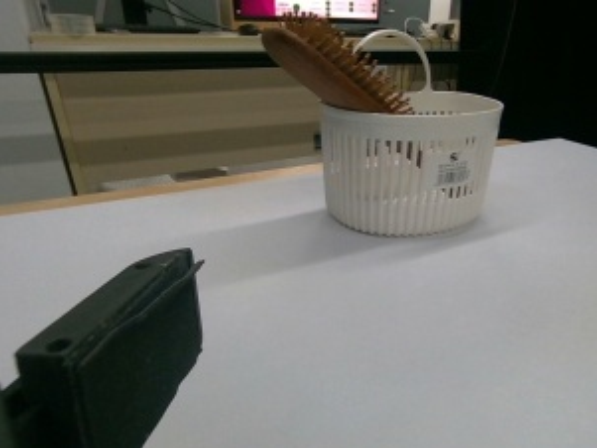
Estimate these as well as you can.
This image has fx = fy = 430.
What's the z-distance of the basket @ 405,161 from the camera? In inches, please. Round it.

approx. 13 in

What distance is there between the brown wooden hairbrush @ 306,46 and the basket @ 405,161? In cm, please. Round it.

approx. 11 cm

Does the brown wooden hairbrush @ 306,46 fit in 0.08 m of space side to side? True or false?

true

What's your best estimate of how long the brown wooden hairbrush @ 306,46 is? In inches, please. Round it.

approx. 4 in

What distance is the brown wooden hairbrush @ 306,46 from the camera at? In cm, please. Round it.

approx. 28 cm

